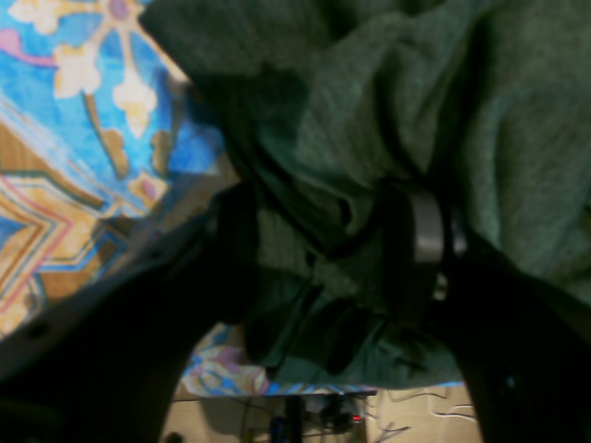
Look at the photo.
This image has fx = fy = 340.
1. Of the spot at (5, 311) and the spot at (353, 215), which is a longer way from the camera?
The spot at (5, 311).
2. Need the closer of the spot at (21, 269) and the spot at (147, 170) to the camera.
The spot at (147, 170).
3. What's the z-distance of the spot at (367, 55) from the camera? (in centimeters)
8.7 cm.
4. Judging from the image, how far is the spot at (167, 130) from the spot at (21, 269)? (in centimeters)
8.3 cm.
5. Distance of the spot at (167, 130) from the lens? (in centimeters)
11.1 cm.
6. Tell me the distance from the camera to the spot at (141, 61). (in centimeters)
10.3 cm.
7. How far do you reckon the spot at (147, 170) is from the spot at (141, 61)? (in centimeters)
3.3 cm.
8. Using depth, how far is the spot at (353, 215) from the spot at (5, 311)? (in centimeters)
14.5 cm.
